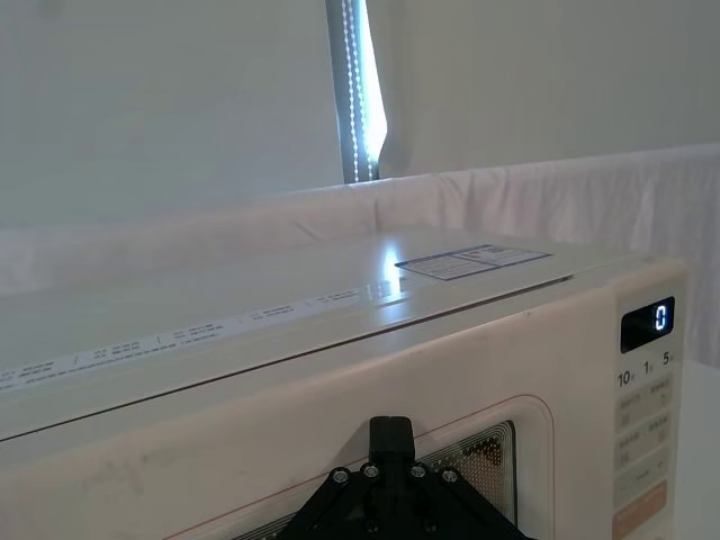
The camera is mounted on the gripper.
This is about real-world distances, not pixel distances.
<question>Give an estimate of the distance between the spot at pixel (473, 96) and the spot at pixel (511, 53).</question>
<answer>About 110 millimeters.</answer>
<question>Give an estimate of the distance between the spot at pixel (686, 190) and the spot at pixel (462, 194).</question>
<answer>About 528 millimeters.</answer>
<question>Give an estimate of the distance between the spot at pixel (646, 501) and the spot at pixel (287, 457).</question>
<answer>About 258 millimeters.</answer>
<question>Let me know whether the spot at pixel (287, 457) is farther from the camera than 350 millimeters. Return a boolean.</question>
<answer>False</answer>
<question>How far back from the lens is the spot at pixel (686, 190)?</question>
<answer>About 818 millimeters.</answer>
